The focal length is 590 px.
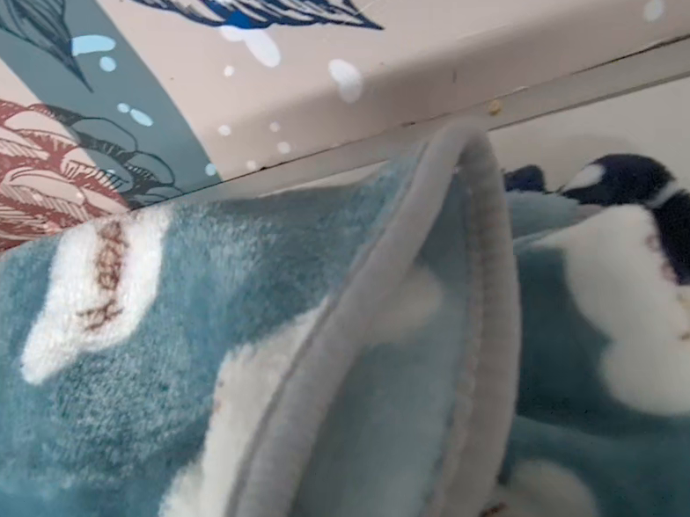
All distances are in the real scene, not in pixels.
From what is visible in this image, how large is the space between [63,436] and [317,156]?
294mm

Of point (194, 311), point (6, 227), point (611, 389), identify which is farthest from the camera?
point (6, 227)

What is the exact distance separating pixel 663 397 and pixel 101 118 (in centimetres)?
37.3

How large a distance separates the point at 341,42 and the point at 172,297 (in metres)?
0.250

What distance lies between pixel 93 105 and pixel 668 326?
1.201 ft

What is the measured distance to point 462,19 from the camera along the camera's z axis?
35.9 cm

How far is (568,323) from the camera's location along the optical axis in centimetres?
18.2

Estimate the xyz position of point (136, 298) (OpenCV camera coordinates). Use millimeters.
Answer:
(-62, 11, 168)

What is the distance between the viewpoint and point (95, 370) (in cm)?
16.1

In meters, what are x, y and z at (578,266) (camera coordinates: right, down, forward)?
(0.066, 0.004, 0.184)

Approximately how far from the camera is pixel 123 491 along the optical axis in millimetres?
128

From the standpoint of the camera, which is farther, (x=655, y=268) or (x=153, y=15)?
(x=153, y=15)

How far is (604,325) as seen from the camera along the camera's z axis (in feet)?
0.579

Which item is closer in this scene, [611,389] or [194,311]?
[194,311]

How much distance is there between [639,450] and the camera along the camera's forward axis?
16.5 centimetres

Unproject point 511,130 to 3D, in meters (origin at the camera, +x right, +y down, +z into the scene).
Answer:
(0.088, -0.063, 0.351)

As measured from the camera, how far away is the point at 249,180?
1.415ft

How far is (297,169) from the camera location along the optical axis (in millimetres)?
421

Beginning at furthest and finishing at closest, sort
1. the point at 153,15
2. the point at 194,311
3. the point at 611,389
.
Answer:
1. the point at 153,15
2. the point at 611,389
3. the point at 194,311

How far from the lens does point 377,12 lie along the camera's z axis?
0.357 meters

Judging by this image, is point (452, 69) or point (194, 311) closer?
point (194, 311)

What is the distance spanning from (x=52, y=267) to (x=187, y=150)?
0.251 metres

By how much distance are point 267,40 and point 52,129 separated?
17.5 cm
